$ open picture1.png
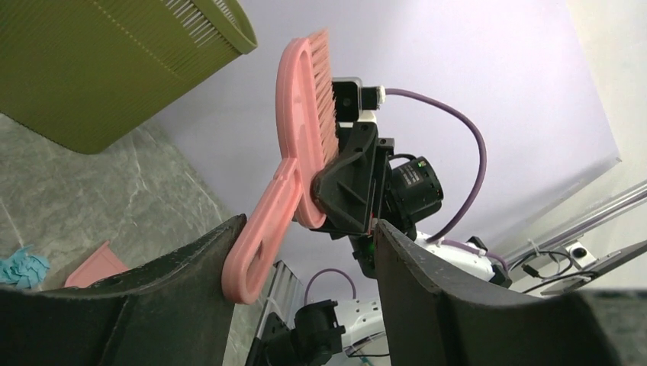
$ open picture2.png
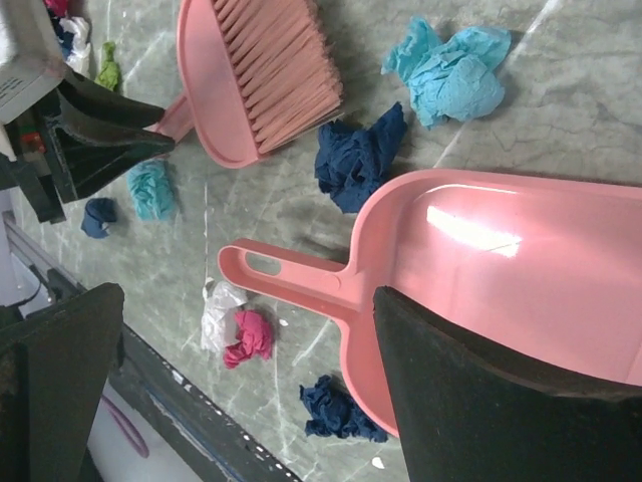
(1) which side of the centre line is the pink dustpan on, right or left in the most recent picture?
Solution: right
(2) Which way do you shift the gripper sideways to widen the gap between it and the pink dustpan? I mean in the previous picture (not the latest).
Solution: right
